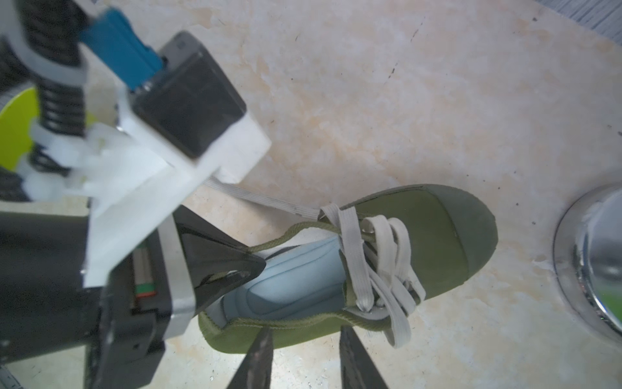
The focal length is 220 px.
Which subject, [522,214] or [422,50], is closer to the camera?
[522,214]

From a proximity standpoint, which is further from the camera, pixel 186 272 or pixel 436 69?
pixel 436 69

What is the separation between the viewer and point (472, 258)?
0.178 metres

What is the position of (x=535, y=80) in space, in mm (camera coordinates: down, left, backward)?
(-127, -251, -240)

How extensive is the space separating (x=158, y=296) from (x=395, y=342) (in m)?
0.134

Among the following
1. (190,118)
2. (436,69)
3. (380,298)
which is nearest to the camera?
(190,118)

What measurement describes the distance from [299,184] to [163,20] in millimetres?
288

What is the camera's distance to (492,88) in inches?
9.60

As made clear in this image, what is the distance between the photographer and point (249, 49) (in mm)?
280

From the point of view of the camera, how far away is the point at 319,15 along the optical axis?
0.907ft

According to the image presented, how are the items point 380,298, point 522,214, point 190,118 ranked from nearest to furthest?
point 190,118, point 380,298, point 522,214

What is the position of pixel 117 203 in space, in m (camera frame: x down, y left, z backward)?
(0.000, 0.076, -0.087)

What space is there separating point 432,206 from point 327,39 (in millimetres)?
228

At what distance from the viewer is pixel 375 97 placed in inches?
10.10

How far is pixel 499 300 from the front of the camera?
0.220 metres

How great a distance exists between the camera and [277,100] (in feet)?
0.882

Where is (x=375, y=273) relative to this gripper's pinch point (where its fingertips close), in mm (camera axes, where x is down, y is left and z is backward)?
(-10, -42, -42)

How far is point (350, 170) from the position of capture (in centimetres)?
25.0

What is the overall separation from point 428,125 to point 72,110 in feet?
0.924

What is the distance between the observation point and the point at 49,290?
0.262 ft

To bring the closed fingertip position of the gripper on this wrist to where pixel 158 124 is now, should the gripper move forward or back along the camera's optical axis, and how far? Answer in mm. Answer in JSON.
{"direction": "back", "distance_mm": 18}

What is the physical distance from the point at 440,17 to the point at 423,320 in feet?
1.058

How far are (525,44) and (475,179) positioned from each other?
156 mm

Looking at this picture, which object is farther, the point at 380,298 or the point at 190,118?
the point at 380,298

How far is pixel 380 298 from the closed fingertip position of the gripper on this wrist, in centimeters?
6.1

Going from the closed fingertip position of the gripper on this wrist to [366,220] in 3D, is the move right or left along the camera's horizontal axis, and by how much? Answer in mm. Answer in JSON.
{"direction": "right", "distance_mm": 38}

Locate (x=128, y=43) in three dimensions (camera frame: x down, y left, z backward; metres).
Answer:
(-0.046, 0.055, -0.067)
